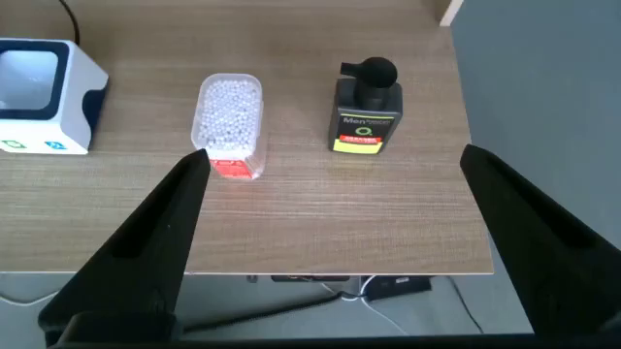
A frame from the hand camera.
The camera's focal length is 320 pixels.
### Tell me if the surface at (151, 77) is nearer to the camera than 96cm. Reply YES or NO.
YES

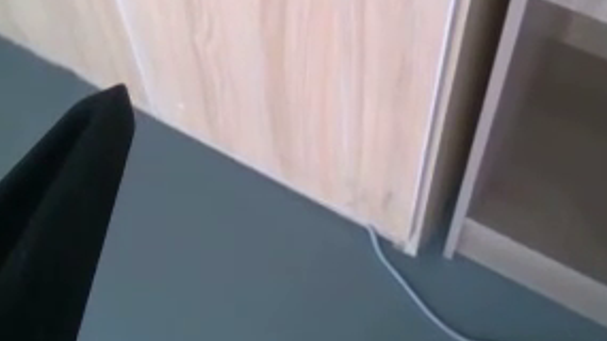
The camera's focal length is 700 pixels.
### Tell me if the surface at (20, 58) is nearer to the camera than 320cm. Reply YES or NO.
YES

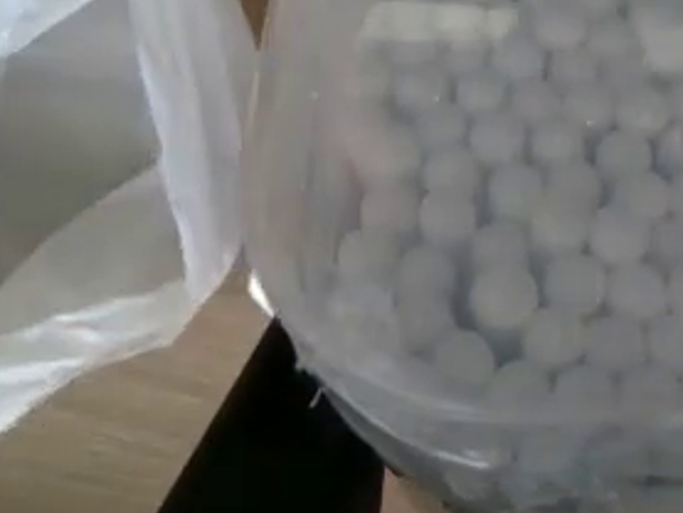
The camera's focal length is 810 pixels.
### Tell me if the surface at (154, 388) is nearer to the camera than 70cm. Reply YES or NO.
YES

